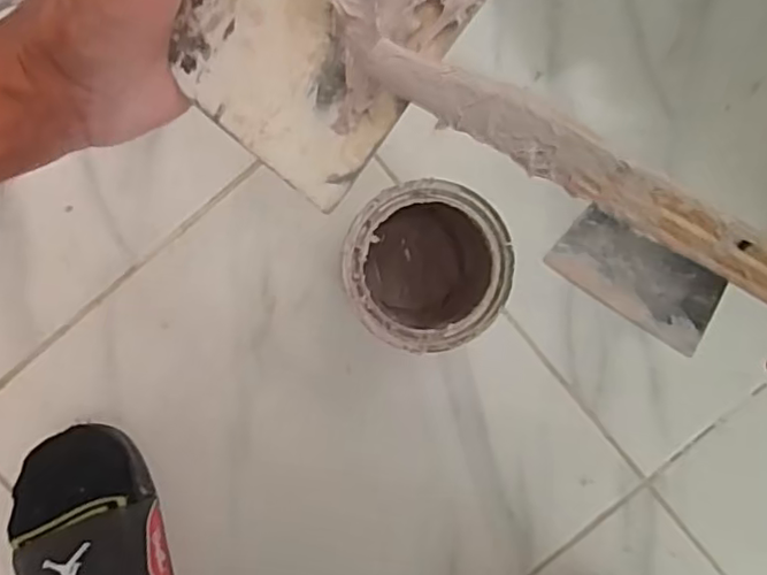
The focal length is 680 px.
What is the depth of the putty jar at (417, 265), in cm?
49.2
